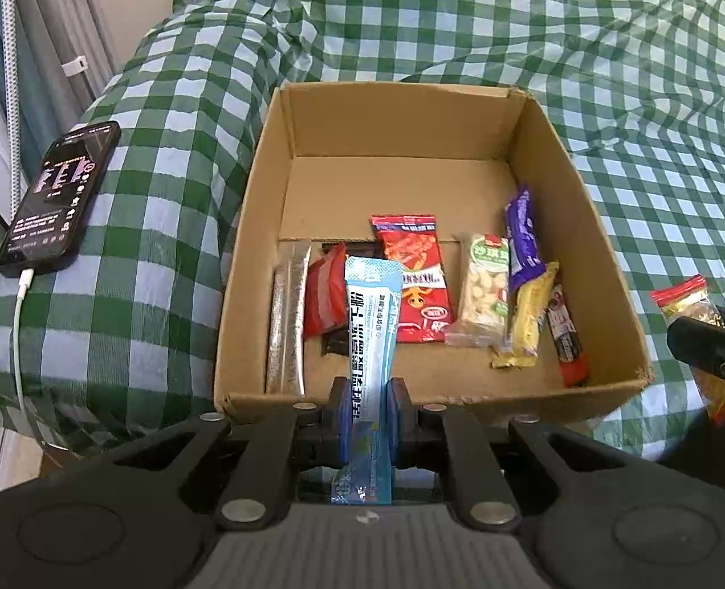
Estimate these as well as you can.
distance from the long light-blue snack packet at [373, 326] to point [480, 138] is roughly 37.6 cm
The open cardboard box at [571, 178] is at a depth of 33.3 cm.
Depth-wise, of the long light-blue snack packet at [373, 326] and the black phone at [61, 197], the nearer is the long light-blue snack packet.
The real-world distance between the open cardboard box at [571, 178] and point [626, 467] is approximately 33.0 cm.
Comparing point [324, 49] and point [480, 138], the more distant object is point [324, 49].
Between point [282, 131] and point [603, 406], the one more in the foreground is point [603, 406].
